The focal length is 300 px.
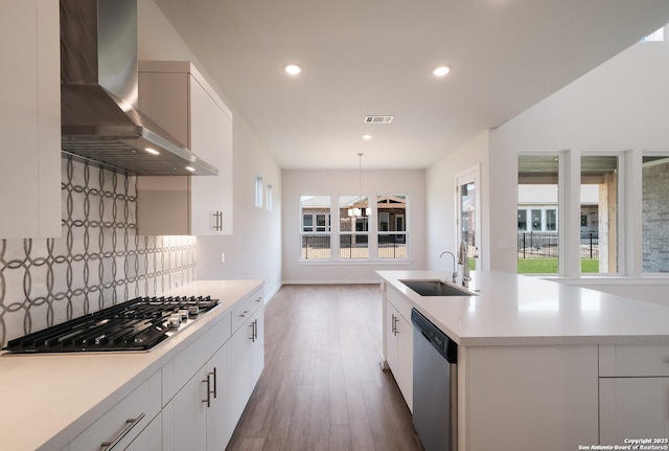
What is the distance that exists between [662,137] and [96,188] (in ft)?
23.4

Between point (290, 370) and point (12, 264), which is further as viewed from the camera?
point (290, 370)

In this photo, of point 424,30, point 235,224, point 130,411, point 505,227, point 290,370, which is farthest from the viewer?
point 505,227

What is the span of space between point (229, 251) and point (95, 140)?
2333 millimetres

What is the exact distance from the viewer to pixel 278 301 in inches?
226

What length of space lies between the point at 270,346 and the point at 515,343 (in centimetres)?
289

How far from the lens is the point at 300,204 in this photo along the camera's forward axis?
7.67m

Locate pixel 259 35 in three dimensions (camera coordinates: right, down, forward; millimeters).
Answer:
(-575, -1463, 2318)

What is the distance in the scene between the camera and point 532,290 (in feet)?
7.14

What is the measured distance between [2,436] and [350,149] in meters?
5.45

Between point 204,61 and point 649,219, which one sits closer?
point 204,61

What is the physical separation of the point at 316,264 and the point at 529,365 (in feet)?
21.4

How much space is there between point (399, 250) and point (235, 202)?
514 cm

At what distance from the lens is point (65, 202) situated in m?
1.43

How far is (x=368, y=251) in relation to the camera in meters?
7.73

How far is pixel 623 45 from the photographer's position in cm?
251

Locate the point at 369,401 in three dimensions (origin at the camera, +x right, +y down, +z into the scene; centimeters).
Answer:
(28, 141, 242)

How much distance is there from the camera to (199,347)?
1406 mm

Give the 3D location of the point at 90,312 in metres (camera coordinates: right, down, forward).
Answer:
(-1.27, 0.45, 1.56)

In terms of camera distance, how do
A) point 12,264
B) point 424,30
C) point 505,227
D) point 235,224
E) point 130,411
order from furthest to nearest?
1. point 505,227
2. point 235,224
3. point 424,30
4. point 12,264
5. point 130,411

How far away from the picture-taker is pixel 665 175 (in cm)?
466

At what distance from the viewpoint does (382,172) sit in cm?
776

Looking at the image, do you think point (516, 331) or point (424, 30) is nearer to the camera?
point (516, 331)
